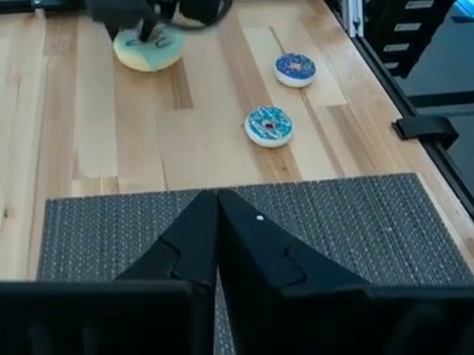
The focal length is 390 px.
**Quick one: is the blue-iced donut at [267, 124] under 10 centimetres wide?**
Yes

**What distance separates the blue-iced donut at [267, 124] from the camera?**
0.405 metres

